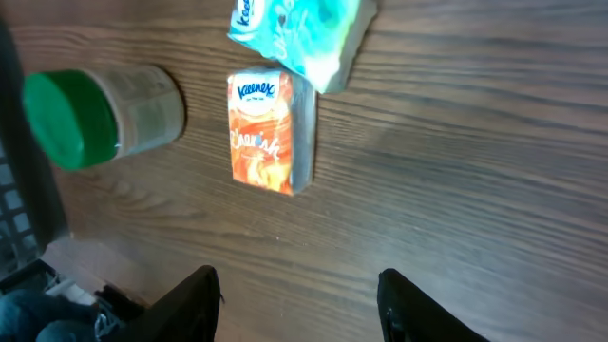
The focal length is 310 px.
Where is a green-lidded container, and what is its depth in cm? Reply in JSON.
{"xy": [104, 113], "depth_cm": 19.8}
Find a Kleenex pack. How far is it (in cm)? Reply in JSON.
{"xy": [305, 33], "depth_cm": 15.0}
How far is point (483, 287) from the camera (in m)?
0.178
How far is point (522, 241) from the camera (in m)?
0.160
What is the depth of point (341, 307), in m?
0.239
